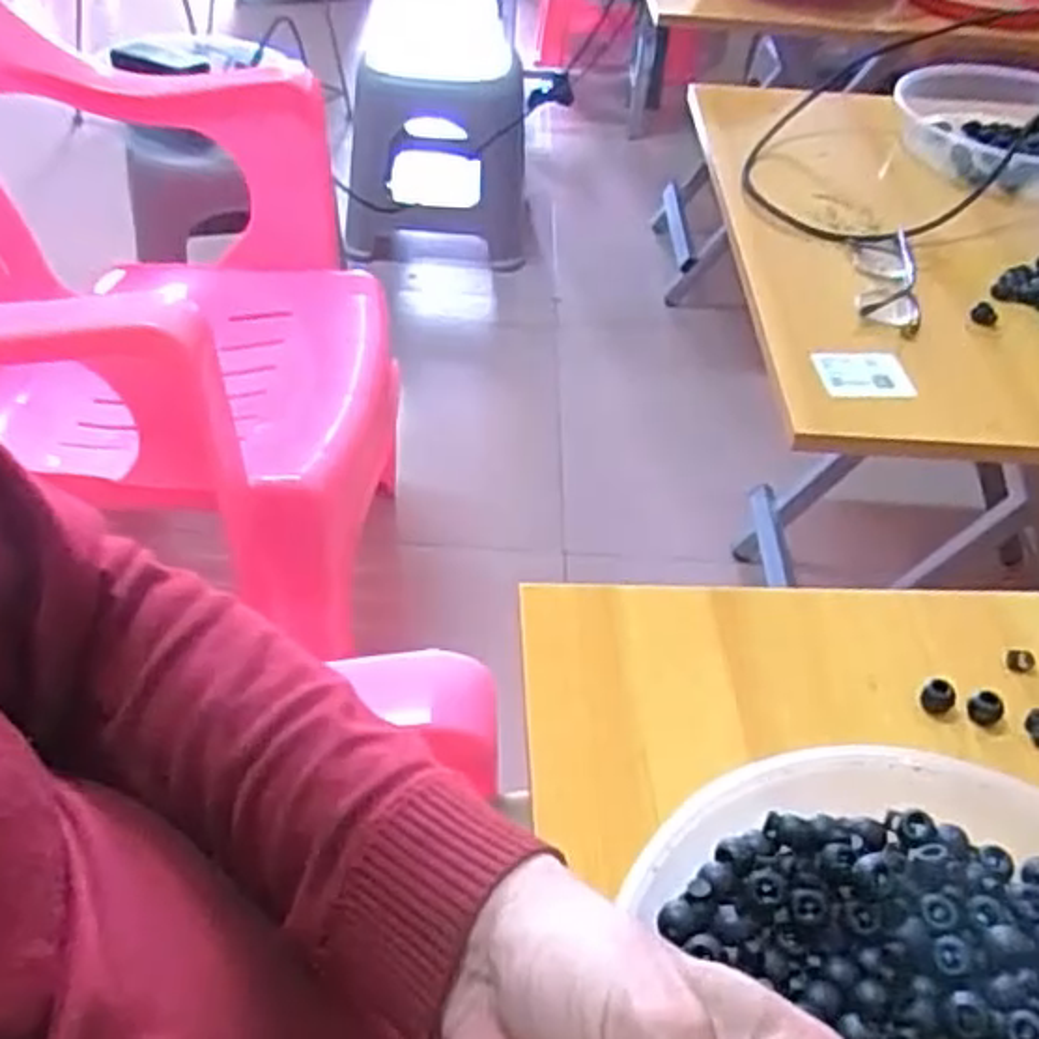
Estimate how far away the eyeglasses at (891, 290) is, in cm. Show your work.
Endpoints: (899, 231), (908, 337)
Physical span ~ 8.2 cm
Span in the image = sqrt((908 - 899)**2 + (337 - 231)**2) = 106 px
Focal length ~ 1040 px
Depth = focal length * physical span / span in the image = 1040 * 8.2 / 106 = 80.5 cm
